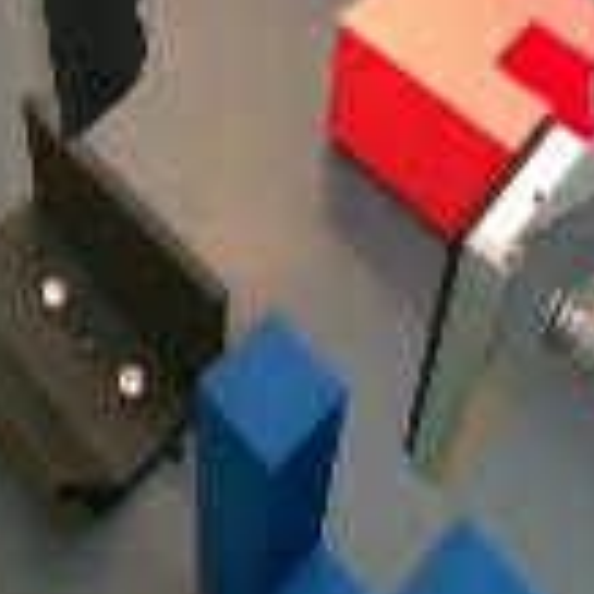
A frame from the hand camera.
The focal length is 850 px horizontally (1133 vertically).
(1) The red board at pixel 449,79 is how far from the camera? Use a full sentence.
Solution: From the lens, the red board at pixel 449,79 is about 38.0 cm away.
(2) If I'm looking through this camera, how far away is the surface at 100,405? Use a full sentence.
Solution: The distance between the lens and the surface at 100,405 is 33.8 cm.
(3) Please identify which of the surface at 193,111 and the dark fixture at pixel 62,324 is nearest the camera. Use a full sentence.
Solution: Of the dark fixture at pixel 62,324 and the surface at 193,111, the one nearer the lens is the dark fixture at pixel 62,324.
(4) distance camera the surface at 177,547
Use a full sentence.
Solution: The camera's distance to the surface at 177,547 comes out to 31.7 cm.
